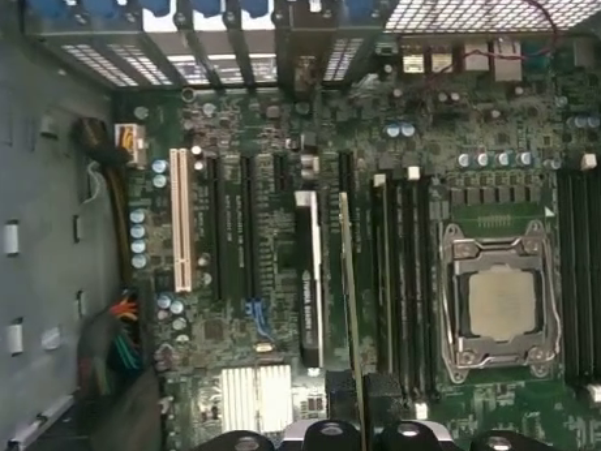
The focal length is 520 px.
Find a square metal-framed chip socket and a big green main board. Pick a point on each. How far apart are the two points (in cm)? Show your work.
Square metal-framed chip socket: at (498, 300), depth ≈ 32.8 cm
Big green main board: at (239, 322), depth ≈ 32.3 cm
Offset in the image plane ≈ 16.4 cm
Depth offset = 32.8 − 32.3 = 0.5 cm
Total distance = √(offset in the image plane² + depth offset²) = √(16.4² + 0.5²) = 16.4 cm
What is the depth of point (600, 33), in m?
0.292
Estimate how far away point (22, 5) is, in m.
0.208
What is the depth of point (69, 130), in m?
0.255
